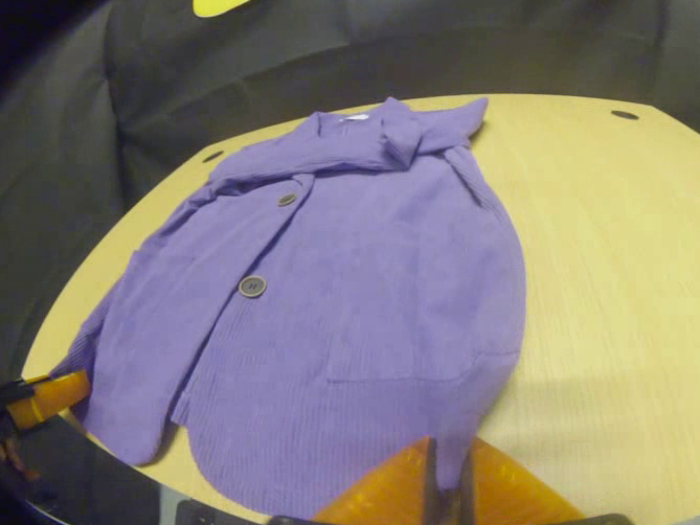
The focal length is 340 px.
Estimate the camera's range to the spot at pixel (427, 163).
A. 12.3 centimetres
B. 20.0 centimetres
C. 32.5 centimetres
C.
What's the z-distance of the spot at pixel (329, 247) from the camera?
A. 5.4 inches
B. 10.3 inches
B.
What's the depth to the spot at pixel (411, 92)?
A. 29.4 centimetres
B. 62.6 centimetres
B.
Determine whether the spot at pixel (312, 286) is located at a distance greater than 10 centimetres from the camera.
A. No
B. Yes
B.
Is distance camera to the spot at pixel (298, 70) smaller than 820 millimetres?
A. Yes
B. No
A.
